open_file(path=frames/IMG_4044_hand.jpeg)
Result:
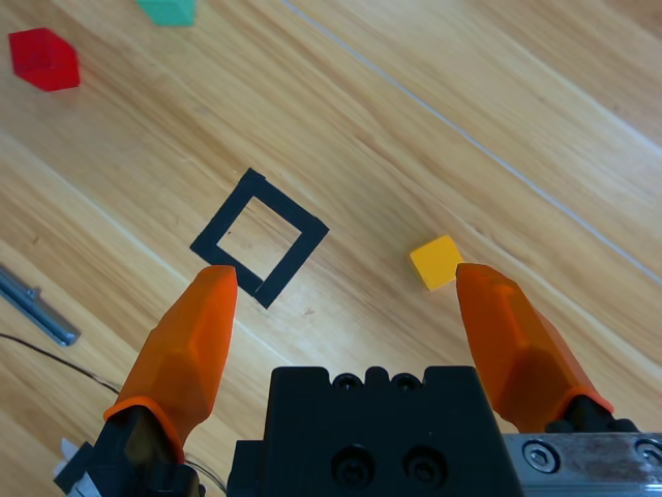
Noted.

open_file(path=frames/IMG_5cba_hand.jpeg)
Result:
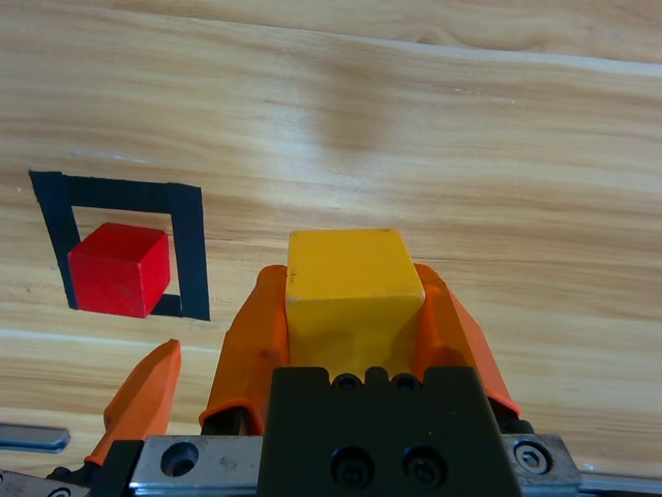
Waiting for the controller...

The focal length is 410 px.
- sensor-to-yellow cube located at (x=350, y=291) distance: 116 millimetres
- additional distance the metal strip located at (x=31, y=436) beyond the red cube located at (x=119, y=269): 132 millimetres
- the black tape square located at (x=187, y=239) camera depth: 258 millimetres
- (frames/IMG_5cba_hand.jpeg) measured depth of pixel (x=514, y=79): 204 millimetres
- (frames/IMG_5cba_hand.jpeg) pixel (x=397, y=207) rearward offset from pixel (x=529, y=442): 163 millimetres
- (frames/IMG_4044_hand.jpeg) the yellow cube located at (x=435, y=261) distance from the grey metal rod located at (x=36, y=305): 400 millimetres
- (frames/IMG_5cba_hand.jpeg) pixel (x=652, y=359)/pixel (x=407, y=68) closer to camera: Pixel (x=407, y=68)
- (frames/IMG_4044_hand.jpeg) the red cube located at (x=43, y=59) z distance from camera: 383 millimetres
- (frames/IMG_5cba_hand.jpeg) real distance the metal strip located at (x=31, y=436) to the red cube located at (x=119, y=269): 250 millimetres
